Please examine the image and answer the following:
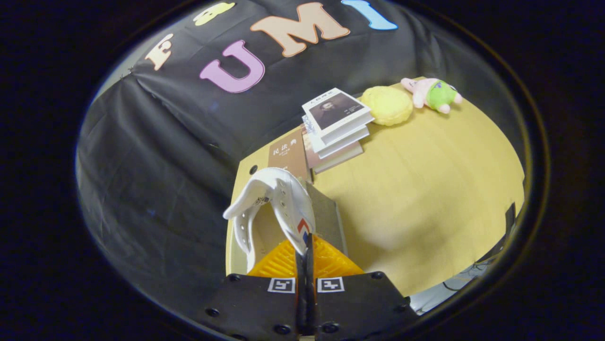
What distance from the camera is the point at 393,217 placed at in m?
0.299

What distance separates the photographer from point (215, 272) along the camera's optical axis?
0.584m

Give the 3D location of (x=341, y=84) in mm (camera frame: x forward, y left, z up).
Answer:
(629, -177, 528)

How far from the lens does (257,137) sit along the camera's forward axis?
2.951ft

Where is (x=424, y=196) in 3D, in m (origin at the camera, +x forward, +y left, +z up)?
(0.278, -0.273, -0.052)

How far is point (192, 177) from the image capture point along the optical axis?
28.52 inches

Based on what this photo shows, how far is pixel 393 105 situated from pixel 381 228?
383 mm

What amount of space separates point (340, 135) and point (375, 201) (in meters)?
0.218

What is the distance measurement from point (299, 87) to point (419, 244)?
2.773ft

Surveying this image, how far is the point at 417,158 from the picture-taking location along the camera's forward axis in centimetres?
33.0

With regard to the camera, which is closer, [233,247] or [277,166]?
[233,247]

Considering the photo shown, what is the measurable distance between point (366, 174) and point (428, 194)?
18.0cm

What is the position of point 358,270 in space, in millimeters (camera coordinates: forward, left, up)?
(82, -35, -72)

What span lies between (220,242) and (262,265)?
0.880m

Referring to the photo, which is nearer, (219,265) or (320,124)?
(320,124)

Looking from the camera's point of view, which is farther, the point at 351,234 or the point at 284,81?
the point at 284,81

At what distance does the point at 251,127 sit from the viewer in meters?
0.837

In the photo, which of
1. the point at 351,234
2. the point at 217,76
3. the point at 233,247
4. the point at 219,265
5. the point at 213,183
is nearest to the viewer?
the point at 233,247

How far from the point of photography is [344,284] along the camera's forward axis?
6.2 centimetres

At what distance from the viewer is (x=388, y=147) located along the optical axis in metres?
0.397

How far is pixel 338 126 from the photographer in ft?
1.254

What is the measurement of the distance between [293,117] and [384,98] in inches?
21.74

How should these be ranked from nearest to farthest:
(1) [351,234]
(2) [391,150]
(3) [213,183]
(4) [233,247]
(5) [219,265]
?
(4) [233,247]
(1) [351,234]
(2) [391,150]
(5) [219,265]
(3) [213,183]
